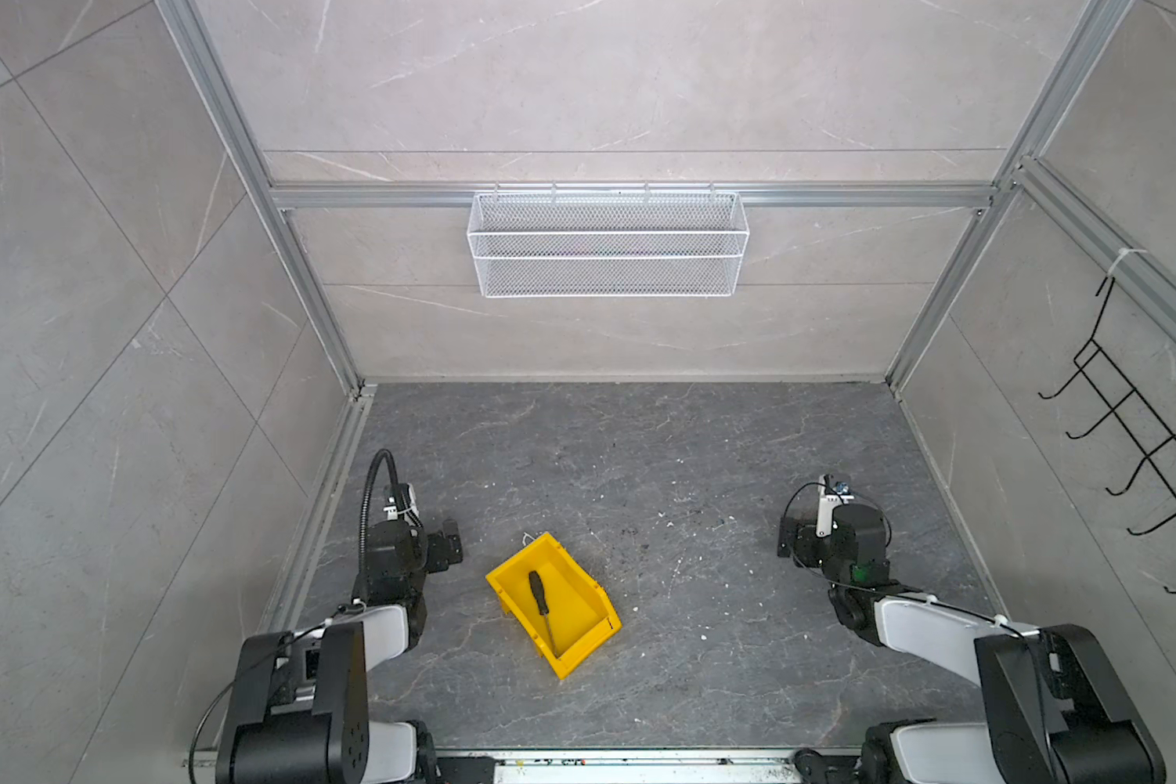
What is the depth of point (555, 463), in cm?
109.4
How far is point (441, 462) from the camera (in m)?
1.101
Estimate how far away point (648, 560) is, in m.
0.964
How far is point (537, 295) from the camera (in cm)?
96.7
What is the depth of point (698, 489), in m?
1.059
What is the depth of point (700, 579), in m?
0.946
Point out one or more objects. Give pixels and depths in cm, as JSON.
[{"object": "white wire mesh basket", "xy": [533, 251], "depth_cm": 90.4}]
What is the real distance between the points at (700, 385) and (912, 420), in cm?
46.8
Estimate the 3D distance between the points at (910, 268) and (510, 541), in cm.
89.0
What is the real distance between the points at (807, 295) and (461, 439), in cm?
74.0
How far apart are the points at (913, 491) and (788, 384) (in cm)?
32.6
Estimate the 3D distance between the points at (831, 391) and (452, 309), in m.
0.812
